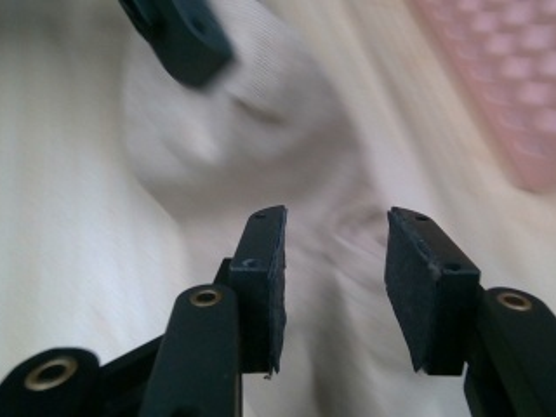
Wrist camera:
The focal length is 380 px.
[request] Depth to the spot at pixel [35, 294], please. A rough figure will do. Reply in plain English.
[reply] The range from the camera to the spot at pixel [35, 294] is 0.15 m.
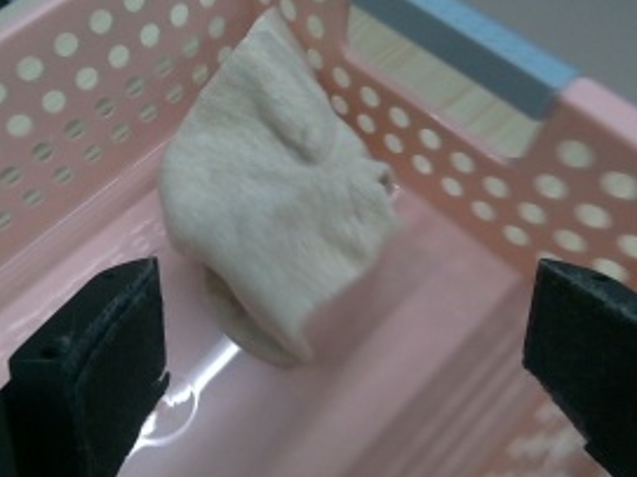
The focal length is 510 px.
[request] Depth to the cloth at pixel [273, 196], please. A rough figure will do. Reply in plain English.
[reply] The range from the camera to the cloth at pixel [273, 196] is 0.17 m.
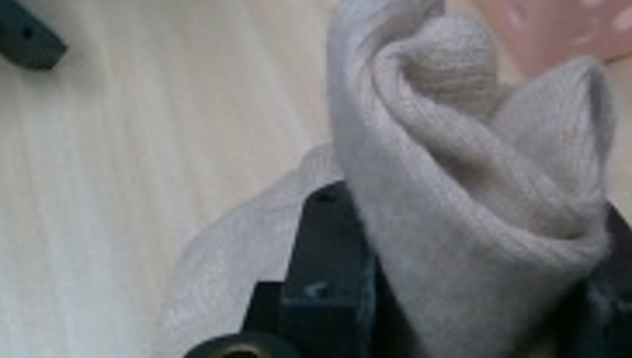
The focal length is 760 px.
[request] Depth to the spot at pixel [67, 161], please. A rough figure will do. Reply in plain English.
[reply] The range from the camera to the spot at pixel [67, 161] is 0.24 m.
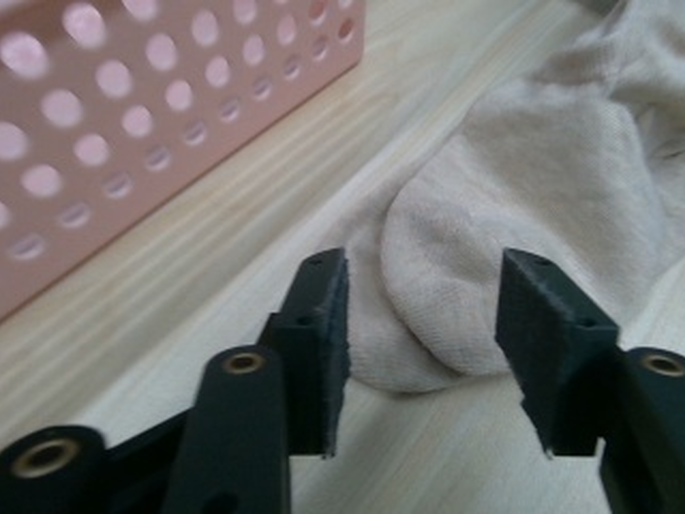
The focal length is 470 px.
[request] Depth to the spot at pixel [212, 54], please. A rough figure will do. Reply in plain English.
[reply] The range from the camera to the spot at pixel [212, 54] is 0.15 m.
